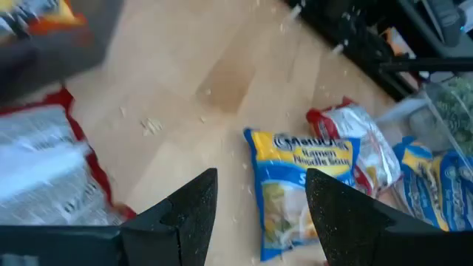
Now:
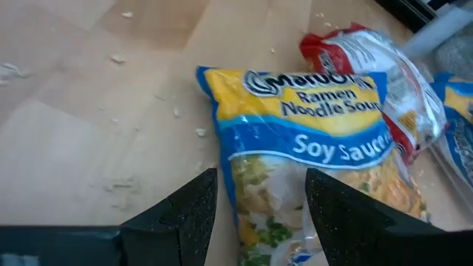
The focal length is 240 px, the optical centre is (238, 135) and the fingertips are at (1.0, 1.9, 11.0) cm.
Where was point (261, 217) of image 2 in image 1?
[277, 216]
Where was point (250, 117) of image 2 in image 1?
[274, 161]
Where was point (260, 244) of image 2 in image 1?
[276, 230]
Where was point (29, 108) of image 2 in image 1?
[165, 146]
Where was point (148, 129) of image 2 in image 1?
[217, 162]
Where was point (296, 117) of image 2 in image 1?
[300, 164]
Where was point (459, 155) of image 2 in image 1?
[410, 199]
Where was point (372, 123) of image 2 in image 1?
[343, 172]
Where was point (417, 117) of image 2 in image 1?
[377, 169]
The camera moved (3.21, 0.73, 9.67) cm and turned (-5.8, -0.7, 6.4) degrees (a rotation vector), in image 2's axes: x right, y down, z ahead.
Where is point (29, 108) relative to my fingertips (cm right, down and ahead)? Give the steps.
Match in image 1: (165, 146)
Lens distortion: small
With the camera's turn undone = (165, 146) rotated by (5.8, 0.7, -6.4) degrees = (169, 130)
Shift in x = 169 - 29 = 140 px
Pixels from centre = 169 - 238 = -69 px
Depth = (focal length * move right - pixels from centre * move ahead) / shift = (240 * 3.21 - (-69) * 9.67) / 140 = (770.4 - (-667.23)) / 140 = 1437.63 / 140 = 10.3 cm
Right of the camera = (x - centre x) * depth / focal length = (29 - 238) * 10.3 / 240 = -9.0 cm
Down from the camera = (y - centre y) * depth / focal length = (108 - 135) * 10.3 / 240 = -1.2 cm
Offset = (right, down, depth) - fingertips = (-9.0, -1.2, 10.3) - (1.0, 1.9, 11.0) = (-10.0, -3.1, -0.7) cm
Between the fingers? no
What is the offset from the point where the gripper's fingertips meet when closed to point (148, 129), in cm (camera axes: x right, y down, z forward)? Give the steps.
Match in image 1: (217, 162)
Lens distortion: small
With the camera's turn undone = (217, 162) rotated by (5.8, 0.7, -6.4) degrees = (222, 140)
Shift in x = 222 - 148 = 74 px
Pixels from centre = 222 - 238 = -16 px
Depth = (focal length * move right - pixels from centre * move ahead) / shift = (240 * 3.21 - (-16) * 9.67) / 74 = (770.4 - (-154.72)) / 74 = 925.12 / 74 = 12.5 cm
Right of the camera = (x - centre x) * depth / focal length = (148 - 238) * 12.5 / 240 = -4.7 cm
Down from the camera = (y - centre y) * depth / focal length = (129 - 135) * 12.5 / 240 = -0.3 cm
Offset = (right, down, depth) - fingertips = (-4.7, -0.3, 12.5) - (1.0, 1.9, 11.0) = (-5.7, -2.2, 1.5) cm
Between the fingers? no
